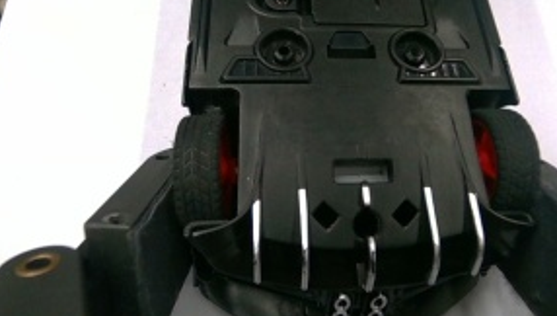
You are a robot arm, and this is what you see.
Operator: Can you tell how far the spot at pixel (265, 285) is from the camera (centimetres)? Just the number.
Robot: 7.6
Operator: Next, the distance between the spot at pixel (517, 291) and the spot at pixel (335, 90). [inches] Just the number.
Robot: 2.3
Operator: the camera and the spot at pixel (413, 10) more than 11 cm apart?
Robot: no
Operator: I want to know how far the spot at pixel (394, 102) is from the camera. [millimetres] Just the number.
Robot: 74
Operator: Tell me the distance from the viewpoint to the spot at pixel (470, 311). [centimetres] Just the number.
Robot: 9.6
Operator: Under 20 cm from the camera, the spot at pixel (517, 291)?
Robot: yes
